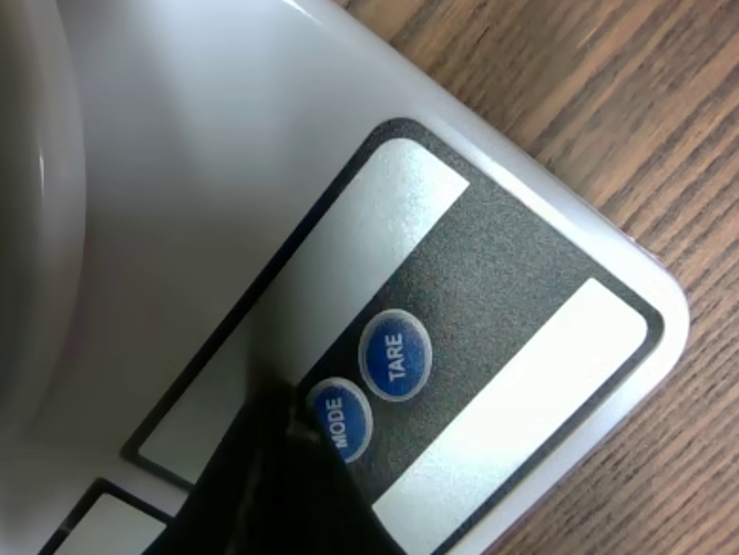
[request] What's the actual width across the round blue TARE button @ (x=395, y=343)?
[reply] 1.1 cm
